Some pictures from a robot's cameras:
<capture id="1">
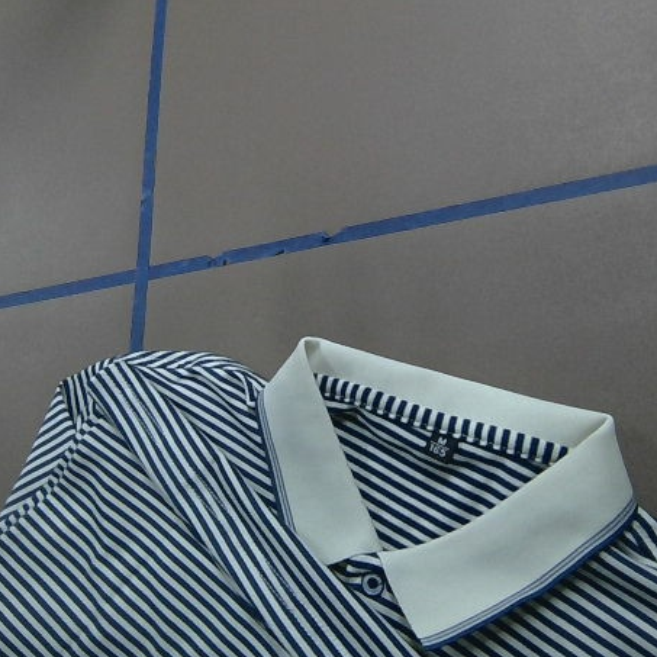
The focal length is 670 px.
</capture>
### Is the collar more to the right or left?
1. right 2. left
1. right

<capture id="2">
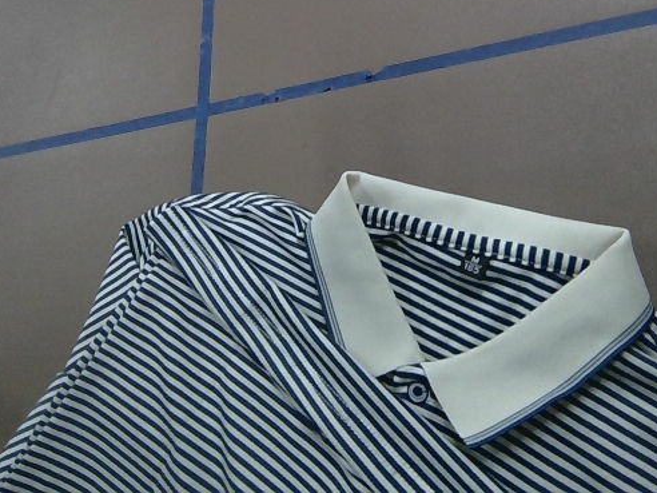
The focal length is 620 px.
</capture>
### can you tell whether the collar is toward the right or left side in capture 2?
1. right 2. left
1. right

